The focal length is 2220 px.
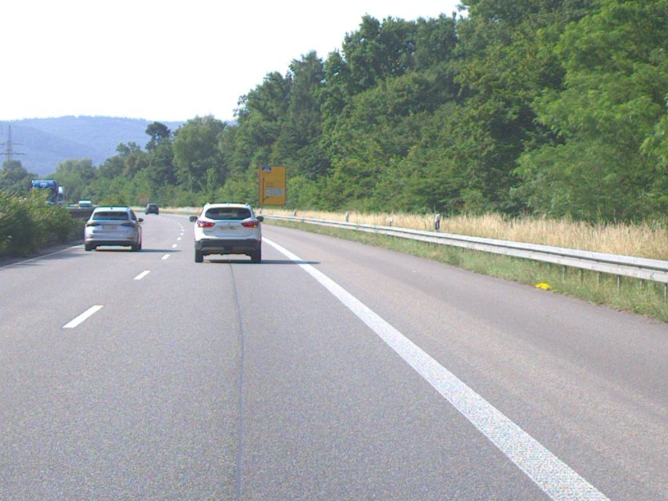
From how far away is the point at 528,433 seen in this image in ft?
49.8

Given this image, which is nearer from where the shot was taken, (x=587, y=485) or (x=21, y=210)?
(x=587, y=485)

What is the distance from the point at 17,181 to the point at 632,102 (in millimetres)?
19262

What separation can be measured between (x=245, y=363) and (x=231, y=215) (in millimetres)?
36552

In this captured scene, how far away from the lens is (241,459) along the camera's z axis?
1335 cm

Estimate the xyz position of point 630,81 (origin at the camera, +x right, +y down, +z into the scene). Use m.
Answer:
(9.26, -5.26, 69.58)

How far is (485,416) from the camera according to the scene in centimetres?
1632

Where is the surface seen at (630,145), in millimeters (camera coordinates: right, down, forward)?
(8953, -3159, 67100)

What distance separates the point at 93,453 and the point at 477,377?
22.6 feet

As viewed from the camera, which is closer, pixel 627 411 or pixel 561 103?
pixel 627 411

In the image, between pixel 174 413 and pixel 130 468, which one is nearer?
pixel 130 468

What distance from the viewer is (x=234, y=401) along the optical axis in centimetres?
1715

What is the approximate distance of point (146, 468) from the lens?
12.8m

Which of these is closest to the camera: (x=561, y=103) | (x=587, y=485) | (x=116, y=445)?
(x=587, y=485)

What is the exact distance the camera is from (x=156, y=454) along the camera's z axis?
13649 millimetres

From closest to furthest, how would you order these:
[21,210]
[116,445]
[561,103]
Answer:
[116,445] < [21,210] < [561,103]

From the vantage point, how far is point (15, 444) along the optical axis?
552 inches

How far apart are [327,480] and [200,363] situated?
8.95 m

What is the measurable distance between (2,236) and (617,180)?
788 inches

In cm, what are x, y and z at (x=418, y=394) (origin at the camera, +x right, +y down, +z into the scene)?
(69, 117, 1812)

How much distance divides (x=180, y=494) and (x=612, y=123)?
180 ft

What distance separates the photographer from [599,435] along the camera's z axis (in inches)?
595

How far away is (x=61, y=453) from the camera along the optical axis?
13721mm
